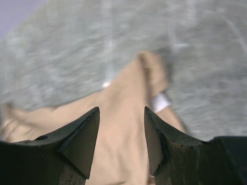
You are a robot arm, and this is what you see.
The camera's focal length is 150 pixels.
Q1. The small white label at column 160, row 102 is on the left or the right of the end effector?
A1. Right

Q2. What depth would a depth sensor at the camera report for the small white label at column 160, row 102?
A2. 25.1 cm

